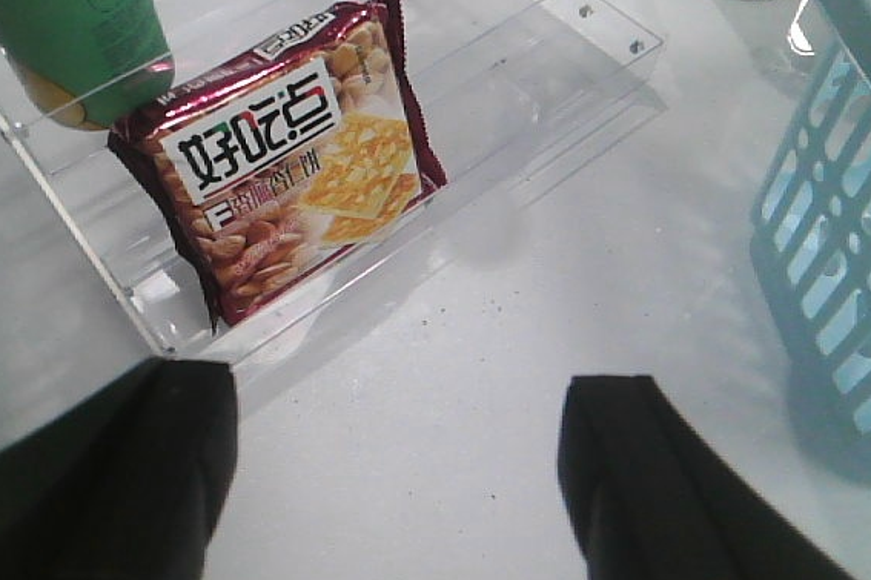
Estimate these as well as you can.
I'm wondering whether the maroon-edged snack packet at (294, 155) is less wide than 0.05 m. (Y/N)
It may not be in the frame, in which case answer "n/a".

N

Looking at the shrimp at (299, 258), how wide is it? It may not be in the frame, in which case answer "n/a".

n/a

